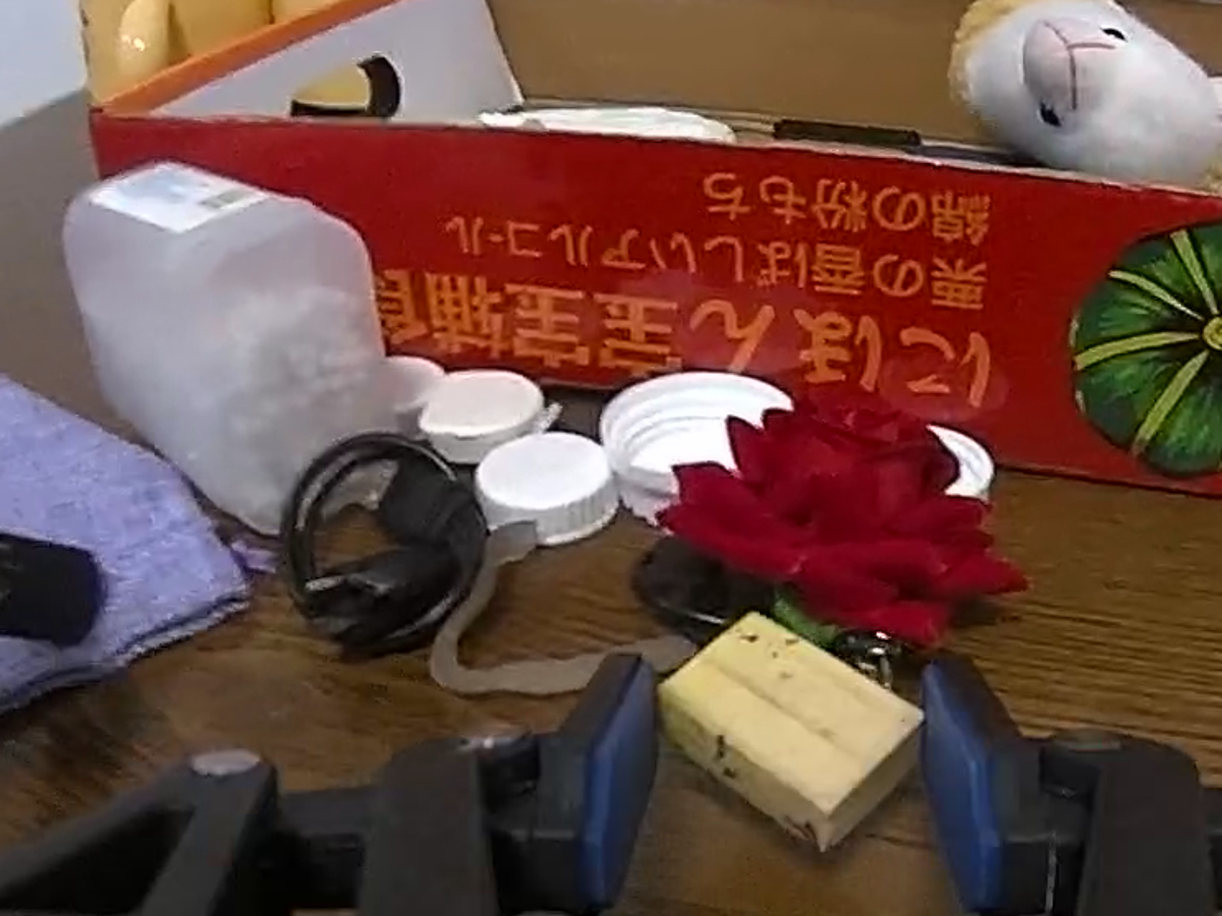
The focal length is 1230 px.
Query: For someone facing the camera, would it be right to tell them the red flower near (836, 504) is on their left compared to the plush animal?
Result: No.
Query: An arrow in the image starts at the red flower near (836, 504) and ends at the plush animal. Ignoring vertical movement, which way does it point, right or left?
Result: Right.
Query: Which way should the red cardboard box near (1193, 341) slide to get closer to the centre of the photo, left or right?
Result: Left.
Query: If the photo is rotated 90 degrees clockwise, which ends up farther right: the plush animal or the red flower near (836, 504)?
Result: The plush animal.
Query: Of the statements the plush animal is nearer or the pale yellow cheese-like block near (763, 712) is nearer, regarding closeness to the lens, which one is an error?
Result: The plush animal is nearer.
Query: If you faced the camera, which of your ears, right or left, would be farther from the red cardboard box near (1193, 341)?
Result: Right.
